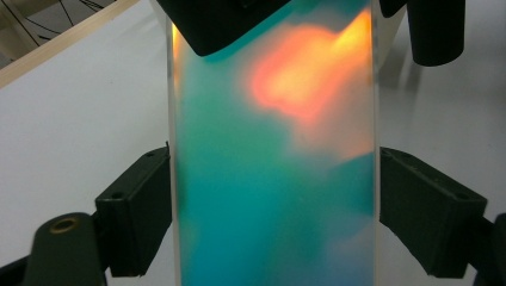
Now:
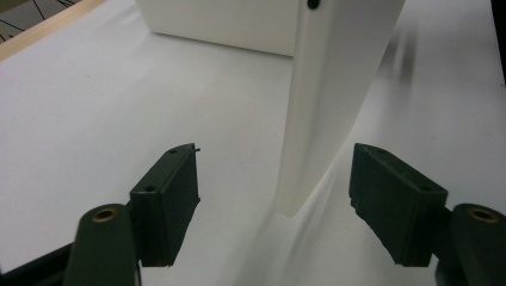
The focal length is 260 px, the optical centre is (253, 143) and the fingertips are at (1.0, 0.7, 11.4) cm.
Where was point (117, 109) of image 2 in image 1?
[136, 113]
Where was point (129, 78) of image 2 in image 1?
[148, 84]
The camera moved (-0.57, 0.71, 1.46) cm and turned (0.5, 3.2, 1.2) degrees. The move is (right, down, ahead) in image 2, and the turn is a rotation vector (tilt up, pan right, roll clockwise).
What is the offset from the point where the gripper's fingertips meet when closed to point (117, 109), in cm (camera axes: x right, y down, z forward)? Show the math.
Same point in image 1: (136, 113)
Lens distortion: small
Corrected for the turn = (136, 113) rotated by (-0.5, -3.2, -1.2) degrees = (118, 117)
Disparity in y = 117 - 109 = 8 px, too small to triangulate
Depth by eye ~ 23.9 cm
Right of the camera = (x - centre x) * depth / focal length = (117 - 253) * 23.9 / 260 = -12.5 cm
Down from the camera = (y - centre y) * depth / focal length = (109 - 143) * 23.9 / 260 = -3.1 cm
From the fingertips = (right, down, depth) - fingertips = (-12.5, -3.1, 23.9) - (1.0, 0.7, 11.4) = (-13.5, -3.8, 12.5) cm
Between the fingers? no
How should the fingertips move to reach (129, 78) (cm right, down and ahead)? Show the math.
Same point in image 1: (148, 84)
Lens distortion: small
Corrected for the turn = (148, 84) rotated by (-0.5, -3.2, -1.2) degrees = (130, 87)
Disparity in y = 87 - 78 = 9 px, too small to triangulate
Depth by eye ~ 26.9 cm
Right of the camera = (x - centre x) * depth / focal length = (129 - 253) * 26.9 / 260 = -12.8 cm
Down from the camera = (y - centre y) * depth / focal length = (78 - 143) * 26.9 / 260 = -6.7 cm
From the fingertips = (right, down, depth) - fingertips = (-12.8, -6.7, 26.9) - (1.0, 0.7, 11.4) = (-13.8, -7.4, 15.5) cm
Between the fingers? no
